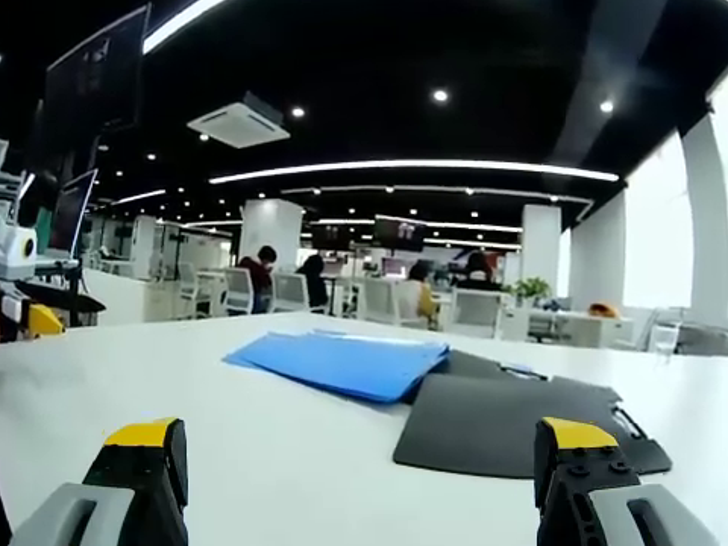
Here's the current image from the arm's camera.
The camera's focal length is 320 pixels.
How far is the surface at (396,545) away from the surface at (501,461) (m)? Return JSON. Answer: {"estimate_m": 0.157}
ok so the surface at (106,411) and the surface at (599,282), which one is further away from the camera in this shot
Return JSON. Answer: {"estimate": "surface at (599,282)"}
Which one is less deep in the scene, the surface at (501,461) or the surface at (396,545)? Return JSON. Answer: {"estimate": "surface at (396,545)"}
Give me the direct distance from the surface at (476,205) to the surface at (590,360). (Unit: m) Return JSON. Answer: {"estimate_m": 6.296}
How far is the surface at (590,360) from me, looking through this camera (m)? Return JSON. Answer: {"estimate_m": 0.741}
